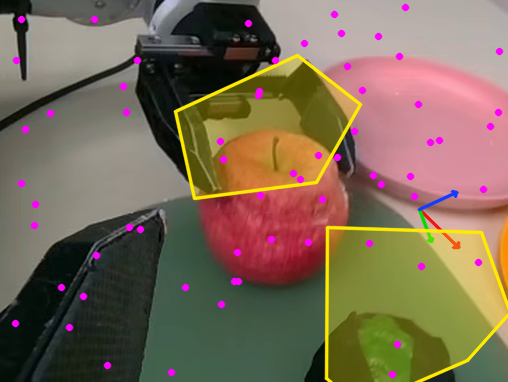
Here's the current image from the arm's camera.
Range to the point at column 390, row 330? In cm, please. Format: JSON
{"answer_cm": 21.7}

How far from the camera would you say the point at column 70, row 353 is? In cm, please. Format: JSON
{"answer_cm": 6.6}

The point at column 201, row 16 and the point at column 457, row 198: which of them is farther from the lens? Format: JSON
{"answer": "point at column 457, row 198"}

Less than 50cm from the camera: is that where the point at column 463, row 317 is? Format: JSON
{"answer": true}

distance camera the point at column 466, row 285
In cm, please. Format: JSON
{"answer_cm": 32.0}

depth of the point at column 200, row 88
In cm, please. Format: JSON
{"answer_cm": 30.0}

